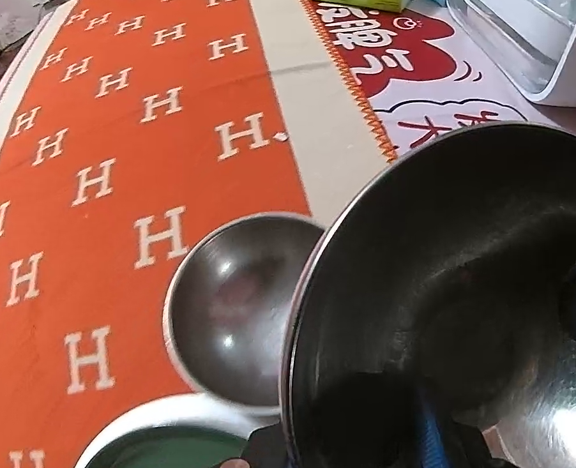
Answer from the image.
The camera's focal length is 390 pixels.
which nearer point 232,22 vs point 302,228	point 302,228
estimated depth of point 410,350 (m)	0.110
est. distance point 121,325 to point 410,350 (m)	0.219
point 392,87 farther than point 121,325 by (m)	0.097
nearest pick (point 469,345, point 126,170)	point 469,345
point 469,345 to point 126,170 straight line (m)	0.319
